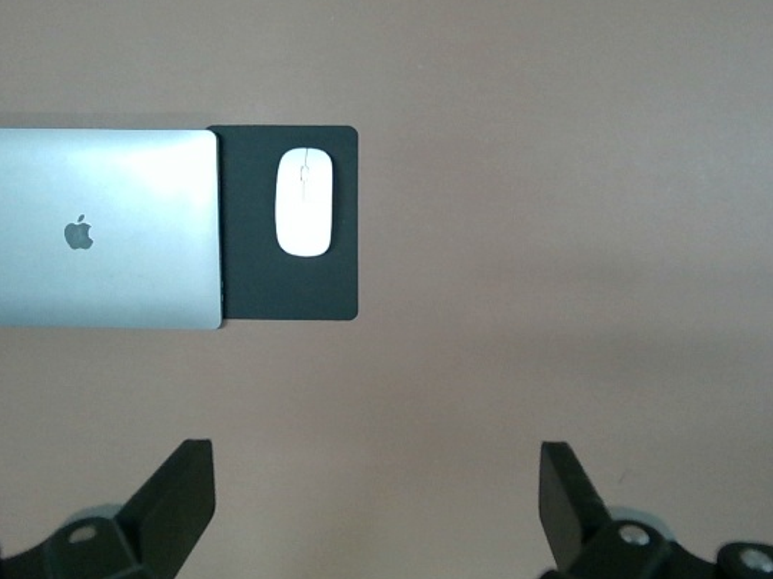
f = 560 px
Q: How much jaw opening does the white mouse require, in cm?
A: roughly 6.0 cm
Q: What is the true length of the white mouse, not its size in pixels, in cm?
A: roughly 11.3 cm
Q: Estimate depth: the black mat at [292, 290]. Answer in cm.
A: roughly 60.0 cm
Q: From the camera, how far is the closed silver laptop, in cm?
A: roughly 58.3 cm
